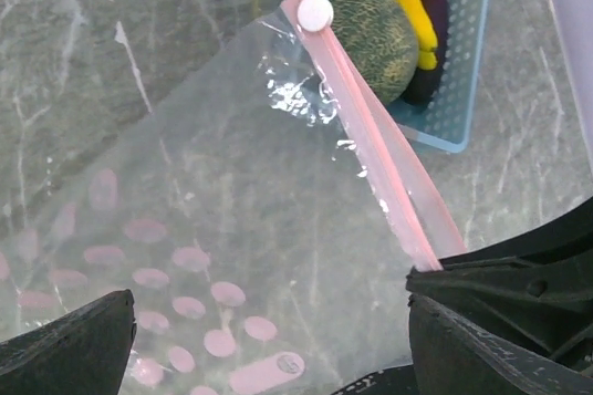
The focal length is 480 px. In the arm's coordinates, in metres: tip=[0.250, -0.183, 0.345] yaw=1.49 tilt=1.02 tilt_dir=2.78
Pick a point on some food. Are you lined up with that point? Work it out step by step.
Food: pixel (373, 28)
Spot straight below the gripper: (134, 285)
Offset right in the picture ≈ 0.175 m
Offset up in the picture ≈ 0.229 m
Picture right, in the arm's axes = (cos(yaw), sin(yaw)) = (cos(1.49), sin(1.49)) = (0.081, 0.997)
Picture up, in the arm's axes = (-sin(yaw), cos(yaw)) = (-0.997, 0.081)
Move = offset right * picture right + offset up * picture up = 0.175 * (0.081, 0.997) + 0.229 * (-0.997, 0.081) = (-0.214, 0.193) m
New position = tip + move = (0.250, -0.183) + (-0.214, 0.193) = (0.036, 0.010) m
Length of the move = sqrt((-0.214)^2 + 0.193^2) = 0.288 m
Lined up (within 0.02 m)? 0.288 >= 0.02, so no
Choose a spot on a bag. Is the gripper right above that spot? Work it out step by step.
Bag: pixel (239, 207)
Spot straight below the gripper: (134, 285)
Offset right in the picture ≈ 0.101 m
Offset up in the picture ≈ 0.081 m
Picture right, in the arm's axes = (cos(yaw), sin(yaw)) = (cos(1.49), sin(1.49)) = (0.081, 0.997)
Picture up, in the arm's axes = (-sin(yaw), cos(yaw)) = (-0.997, 0.081)
Move = offset right * picture right + offset up * picture up = 0.101 * (0.081, 0.997) + 0.081 * (-0.997, 0.081) = (-0.073, 0.107) m
New position = tip + move = (0.250, -0.183) + (-0.073, 0.107) = (0.177, -0.076) m
Length of the move = sqrt((-0.073)^2 + 0.107^2) = 0.130 m
Lined up (within 0.02 m)? 0.130 >= 0.02, so no
